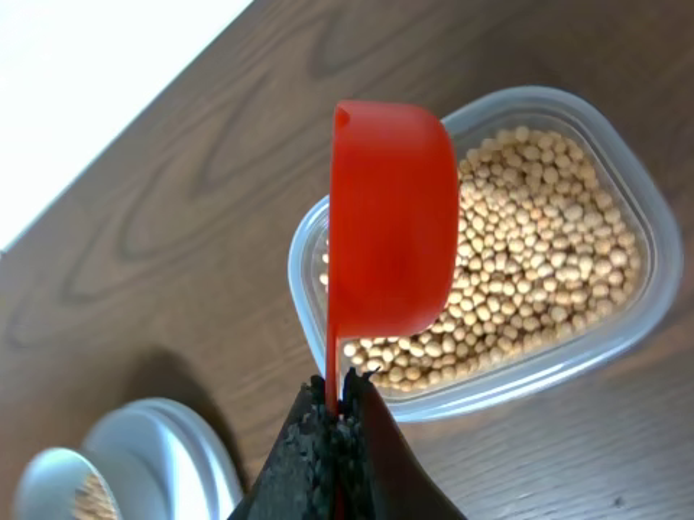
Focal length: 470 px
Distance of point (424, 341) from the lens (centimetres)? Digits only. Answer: 23.0
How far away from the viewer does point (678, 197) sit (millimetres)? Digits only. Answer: 233
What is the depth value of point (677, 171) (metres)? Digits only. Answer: 0.234
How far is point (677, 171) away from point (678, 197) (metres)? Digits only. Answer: 0.013
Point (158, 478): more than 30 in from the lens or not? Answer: no
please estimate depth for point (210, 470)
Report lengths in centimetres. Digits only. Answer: 31.5
